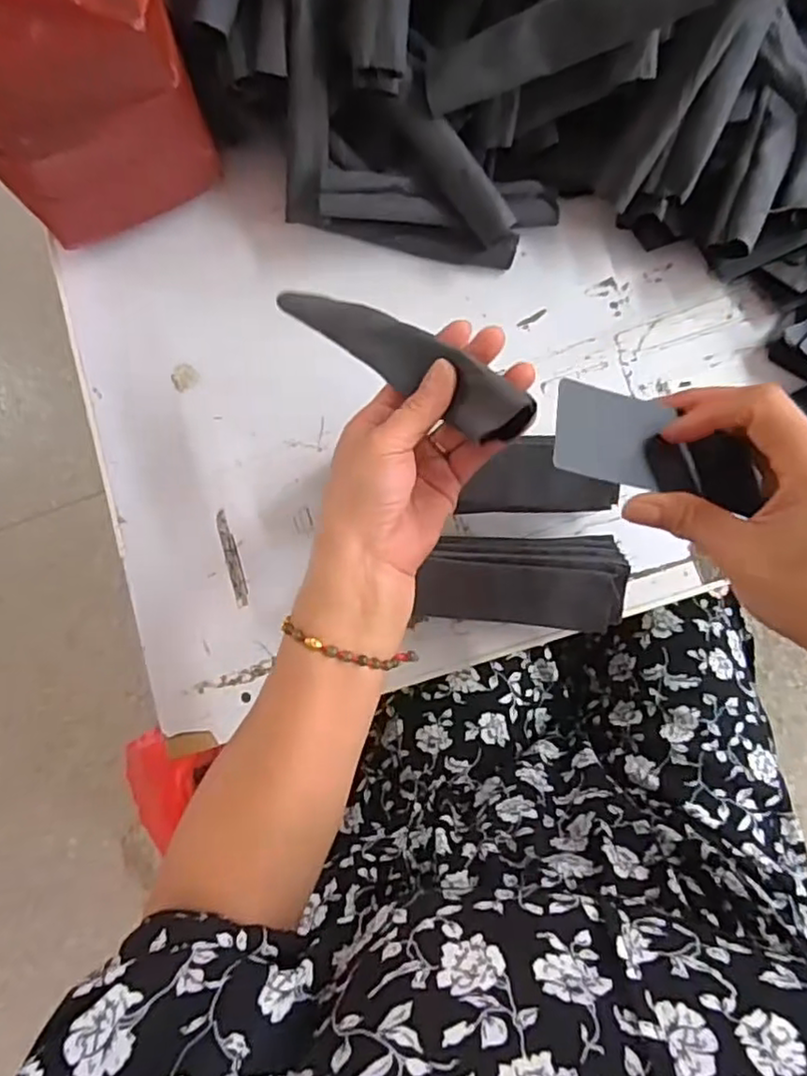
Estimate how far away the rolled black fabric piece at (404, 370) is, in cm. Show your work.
Endpoints: (291, 292), (515, 439)
Physical span ≈ 15.2 cm
Span in the image = √((515 - 291)² + (439 - 292)²) = 268 px
Focal length ≈ 650 px
Distance from the camera = focal length × physical span / span in the image = 650 × 15.2 / 268 = 36.9 cm
